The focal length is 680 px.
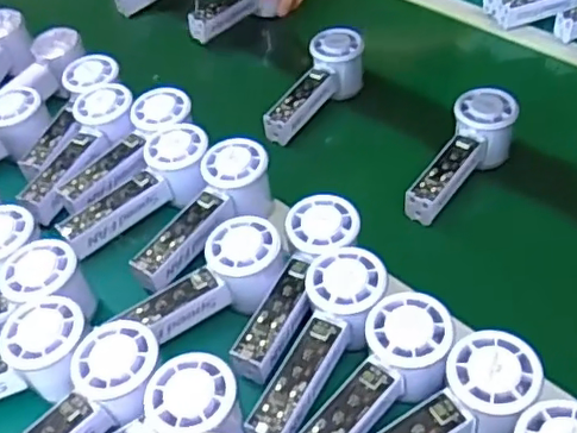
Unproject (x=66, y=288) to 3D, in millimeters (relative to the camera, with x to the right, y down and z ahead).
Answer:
(-164, 53, 505)

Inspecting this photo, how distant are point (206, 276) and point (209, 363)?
0.094 m

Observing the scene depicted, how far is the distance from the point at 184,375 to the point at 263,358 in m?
0.065

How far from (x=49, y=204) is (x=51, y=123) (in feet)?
0.366

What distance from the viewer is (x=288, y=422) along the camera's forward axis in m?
0.439

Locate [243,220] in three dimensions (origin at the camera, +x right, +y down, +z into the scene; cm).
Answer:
(-3.5, 0.3, 53.5)

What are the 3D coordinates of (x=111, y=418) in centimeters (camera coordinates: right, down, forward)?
(-11.6, 13.2, 44.7)

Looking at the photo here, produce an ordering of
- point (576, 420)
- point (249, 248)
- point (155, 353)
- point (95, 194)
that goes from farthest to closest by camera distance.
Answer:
point (95, 194) > point (249, 248) > point (155, 353) > point (576, 420)

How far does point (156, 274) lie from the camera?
0.545 m

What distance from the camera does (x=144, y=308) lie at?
1.686 feet

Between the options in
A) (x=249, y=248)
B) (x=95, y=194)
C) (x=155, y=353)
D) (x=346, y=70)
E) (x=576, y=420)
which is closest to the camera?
(x=576, y=420)

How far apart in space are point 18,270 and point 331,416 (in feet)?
0.846

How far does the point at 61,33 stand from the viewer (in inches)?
30.19

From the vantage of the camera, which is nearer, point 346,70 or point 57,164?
point 57,164

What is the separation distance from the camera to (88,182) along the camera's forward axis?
61.9 cm

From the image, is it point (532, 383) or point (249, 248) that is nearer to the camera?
point (532, 383)

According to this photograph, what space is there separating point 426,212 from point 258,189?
0.489 ft

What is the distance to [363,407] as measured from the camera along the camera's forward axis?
0.437 m

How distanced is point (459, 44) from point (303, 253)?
31.03 inches

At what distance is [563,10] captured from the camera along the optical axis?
0.823 m

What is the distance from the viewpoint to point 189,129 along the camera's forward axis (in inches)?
24.65

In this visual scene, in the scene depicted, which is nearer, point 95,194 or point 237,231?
point 237,231

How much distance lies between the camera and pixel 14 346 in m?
0.462
